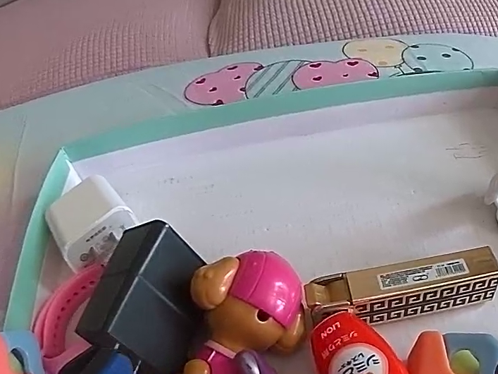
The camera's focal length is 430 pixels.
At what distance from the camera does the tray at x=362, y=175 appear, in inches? Approx. 9.2 in
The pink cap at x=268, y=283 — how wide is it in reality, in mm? Approx. 26 mm
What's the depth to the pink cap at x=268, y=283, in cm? Approx. 15.4 cm
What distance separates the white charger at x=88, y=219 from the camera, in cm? Approx. 19.2 cm
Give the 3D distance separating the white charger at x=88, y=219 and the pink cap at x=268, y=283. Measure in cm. Approx. 10.3 cm
